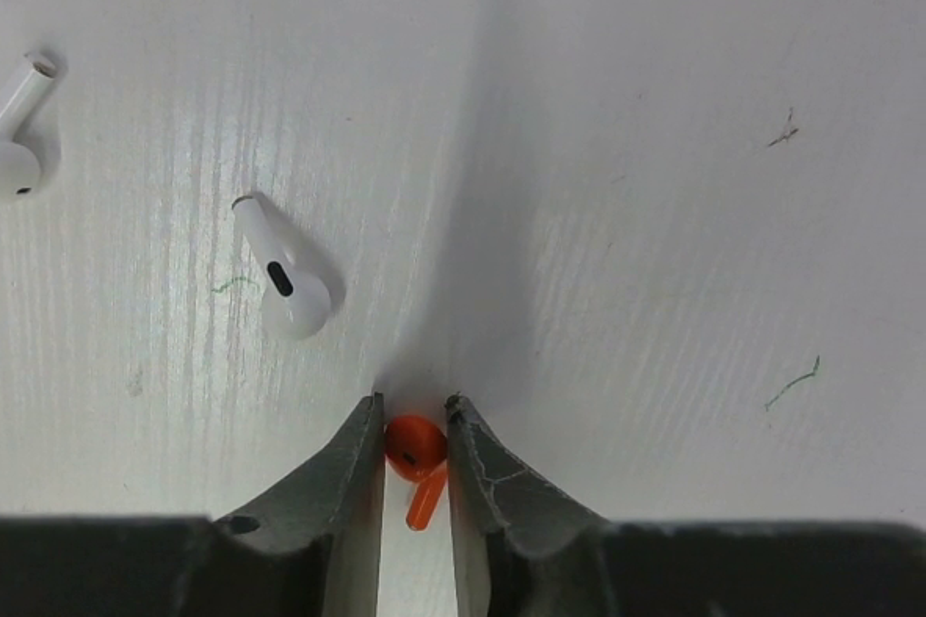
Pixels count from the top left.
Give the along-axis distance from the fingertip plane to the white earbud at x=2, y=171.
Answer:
Something like 0.022 meters.
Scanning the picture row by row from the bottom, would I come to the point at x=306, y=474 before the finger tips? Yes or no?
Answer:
Yes.
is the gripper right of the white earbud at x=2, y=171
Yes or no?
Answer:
yes
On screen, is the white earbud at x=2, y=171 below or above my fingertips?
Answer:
The white earbud at x=2, y=171 appears above the fingertips in the photo.
